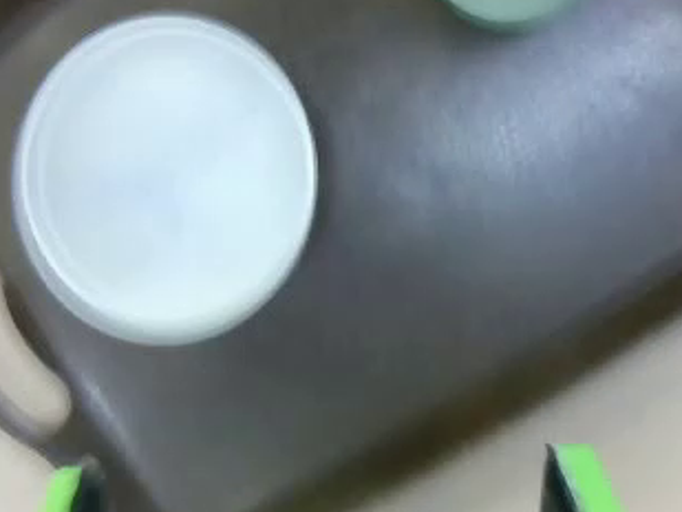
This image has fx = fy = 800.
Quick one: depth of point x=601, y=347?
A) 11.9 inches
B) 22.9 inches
A)
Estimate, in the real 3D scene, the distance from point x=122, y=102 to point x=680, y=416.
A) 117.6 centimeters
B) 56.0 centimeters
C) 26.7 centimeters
C)
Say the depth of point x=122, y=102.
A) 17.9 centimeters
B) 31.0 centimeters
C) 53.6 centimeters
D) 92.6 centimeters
B)
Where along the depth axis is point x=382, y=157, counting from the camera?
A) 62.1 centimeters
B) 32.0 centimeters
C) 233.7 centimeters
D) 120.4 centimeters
B)
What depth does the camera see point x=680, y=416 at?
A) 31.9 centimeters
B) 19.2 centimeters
A)
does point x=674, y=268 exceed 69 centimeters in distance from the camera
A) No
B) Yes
A)
